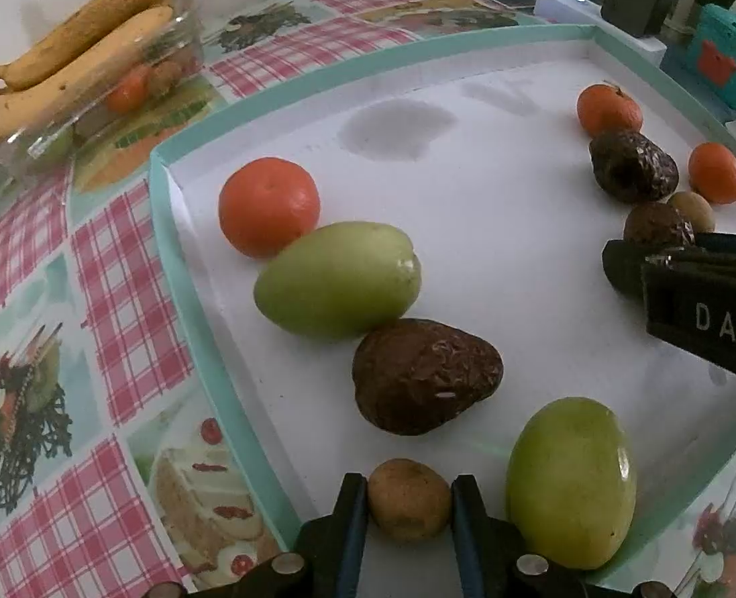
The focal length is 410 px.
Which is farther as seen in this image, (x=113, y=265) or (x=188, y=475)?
(x=113, y=265)

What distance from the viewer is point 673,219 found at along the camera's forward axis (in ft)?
0.420

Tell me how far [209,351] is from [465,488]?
0.087 m

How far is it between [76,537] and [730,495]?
275 millimetres

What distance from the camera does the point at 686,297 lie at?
6.7 cm

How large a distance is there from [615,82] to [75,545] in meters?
0.399

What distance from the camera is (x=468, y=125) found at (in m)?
0.194

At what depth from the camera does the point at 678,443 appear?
0.382ft

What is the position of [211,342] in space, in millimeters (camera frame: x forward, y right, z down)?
(129, -52, 13)

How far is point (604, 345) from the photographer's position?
13.6cm

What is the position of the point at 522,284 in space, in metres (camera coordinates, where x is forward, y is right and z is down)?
(0.150, 0.059, -0.007)

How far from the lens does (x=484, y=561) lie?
0.070 m

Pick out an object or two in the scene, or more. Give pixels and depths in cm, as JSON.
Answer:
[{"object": "tray", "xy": [182, 228], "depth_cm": 16.5}, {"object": "green fruit", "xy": [571, 483], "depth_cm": 8.7}, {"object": "small brown fruit", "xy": [408, 500], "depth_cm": 10.3}]

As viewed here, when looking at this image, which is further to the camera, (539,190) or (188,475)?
(539,190)

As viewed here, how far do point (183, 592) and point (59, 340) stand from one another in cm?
16.3

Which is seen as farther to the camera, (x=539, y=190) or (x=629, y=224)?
(x=539, y=190)

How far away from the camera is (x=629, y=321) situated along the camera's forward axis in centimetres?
14.0

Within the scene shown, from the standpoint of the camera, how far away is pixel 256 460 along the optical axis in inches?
4.14
